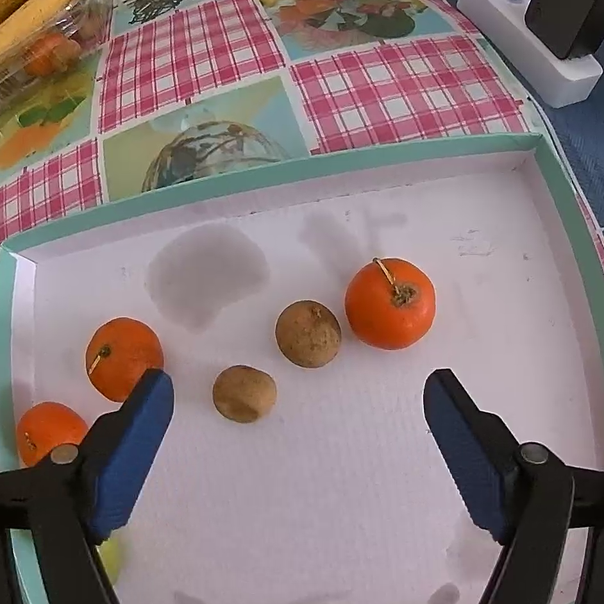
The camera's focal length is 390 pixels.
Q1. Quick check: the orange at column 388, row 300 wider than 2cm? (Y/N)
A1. Y.

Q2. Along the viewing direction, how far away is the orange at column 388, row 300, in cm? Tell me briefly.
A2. Depth: 14.2cm.

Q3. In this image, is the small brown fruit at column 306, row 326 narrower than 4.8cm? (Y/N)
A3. Y.

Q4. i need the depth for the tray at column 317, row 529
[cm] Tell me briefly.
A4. It's about 14.4cm away.

